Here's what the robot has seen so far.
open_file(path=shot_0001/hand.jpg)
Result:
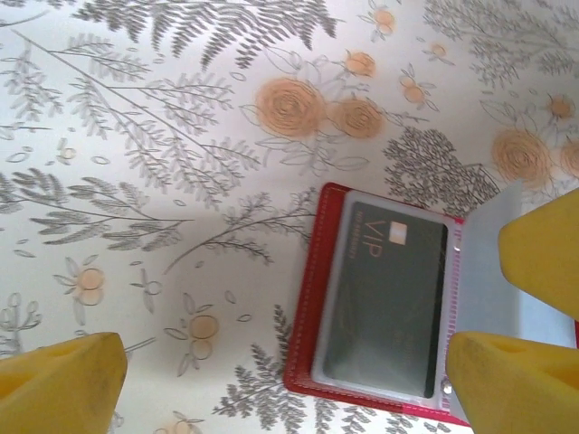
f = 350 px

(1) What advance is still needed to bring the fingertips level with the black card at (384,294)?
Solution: Approximately 6.9 centimeters.
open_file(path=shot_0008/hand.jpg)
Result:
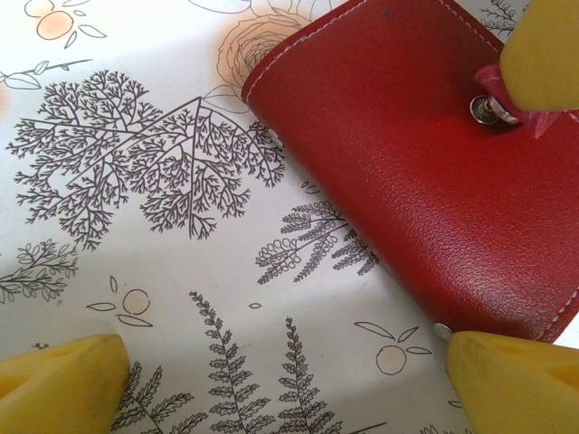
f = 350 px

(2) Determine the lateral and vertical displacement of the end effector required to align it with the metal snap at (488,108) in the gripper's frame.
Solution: Right by 5.1 centimeters and up by 5.7 centimeters.
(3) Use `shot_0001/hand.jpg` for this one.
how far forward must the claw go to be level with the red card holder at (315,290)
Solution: Approximately 7.1 centimeters.
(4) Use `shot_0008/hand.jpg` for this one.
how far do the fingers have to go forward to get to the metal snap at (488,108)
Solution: Approximately 2.9 centimeters.
